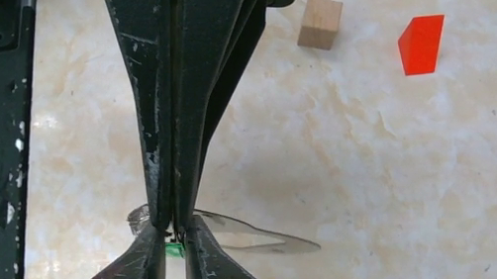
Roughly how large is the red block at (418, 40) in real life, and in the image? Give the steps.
Physical size ~ 4.8 cm
Edges: (413, 74), (423, 16)
Size in pixels = sqrt((423 - 413)**2 + (74 - 16)**2) = 59 px
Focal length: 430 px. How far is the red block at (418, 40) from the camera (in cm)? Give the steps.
Depth = focal length * physical size / size in pixels = 430 * 4.8 / 59 = 35.0 cm
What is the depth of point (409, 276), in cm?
32.3
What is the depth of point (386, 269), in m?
0.326
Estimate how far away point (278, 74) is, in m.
0.379
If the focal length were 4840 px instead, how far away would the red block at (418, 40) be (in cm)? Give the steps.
Depth = focal length * physical size / size in pixels = 4840 * 4.8 / 59 = 393.8 cm
